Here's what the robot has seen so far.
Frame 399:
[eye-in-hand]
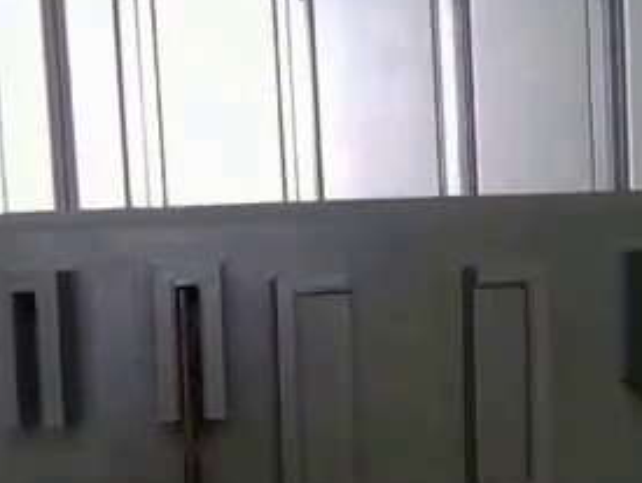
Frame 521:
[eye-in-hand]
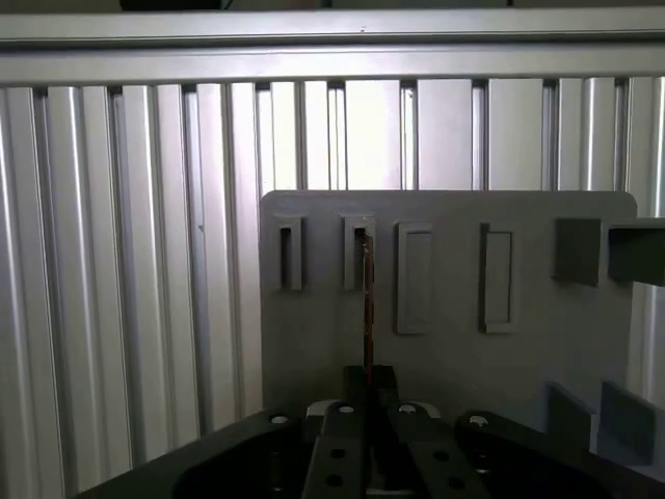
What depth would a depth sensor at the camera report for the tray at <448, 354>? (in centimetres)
22.6

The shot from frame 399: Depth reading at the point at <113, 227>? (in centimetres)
22.0

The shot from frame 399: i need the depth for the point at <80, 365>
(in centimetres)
21.6

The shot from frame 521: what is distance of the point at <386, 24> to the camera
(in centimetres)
21.8

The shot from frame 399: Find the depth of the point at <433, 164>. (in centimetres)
23.9

